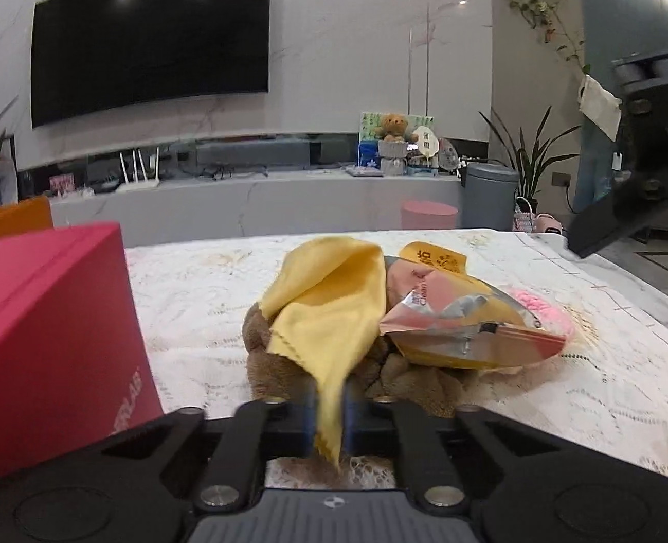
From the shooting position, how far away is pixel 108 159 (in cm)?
158.9

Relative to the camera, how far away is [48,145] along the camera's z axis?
1479 millimetres

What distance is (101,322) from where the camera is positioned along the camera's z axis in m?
0.110

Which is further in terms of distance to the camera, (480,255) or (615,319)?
(480,255)

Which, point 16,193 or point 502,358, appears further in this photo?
point 16,193

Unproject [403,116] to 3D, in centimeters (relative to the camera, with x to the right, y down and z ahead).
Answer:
(33.5, -75.5, 175.1)

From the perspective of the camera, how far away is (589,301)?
1.102 feet

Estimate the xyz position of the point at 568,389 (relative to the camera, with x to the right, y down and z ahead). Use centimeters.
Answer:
(15.7, 7.6, 21.4)

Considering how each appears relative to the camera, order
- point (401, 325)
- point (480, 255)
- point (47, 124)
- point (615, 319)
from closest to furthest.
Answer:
point (401, 325), point (615, 319), point (480, 255), point (47, 124)

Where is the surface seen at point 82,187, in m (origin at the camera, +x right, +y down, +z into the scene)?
(-1.264, -0.441, 1.612)

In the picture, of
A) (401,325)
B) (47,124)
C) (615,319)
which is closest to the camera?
(401,325)

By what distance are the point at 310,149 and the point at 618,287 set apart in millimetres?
1615

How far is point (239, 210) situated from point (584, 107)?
211.0 cm

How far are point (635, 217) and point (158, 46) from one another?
181.8cm

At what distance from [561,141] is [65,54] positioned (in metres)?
2.740

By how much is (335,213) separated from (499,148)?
1.035 m

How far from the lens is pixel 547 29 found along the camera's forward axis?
1703 millimetres

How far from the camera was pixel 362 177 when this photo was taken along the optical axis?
1.639 m

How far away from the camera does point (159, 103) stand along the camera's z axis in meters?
1.544

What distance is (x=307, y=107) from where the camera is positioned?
170.0 centimetres

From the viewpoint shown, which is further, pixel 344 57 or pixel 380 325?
pixel 344 57

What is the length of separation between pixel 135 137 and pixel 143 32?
51.4cm

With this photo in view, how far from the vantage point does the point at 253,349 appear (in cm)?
20.6
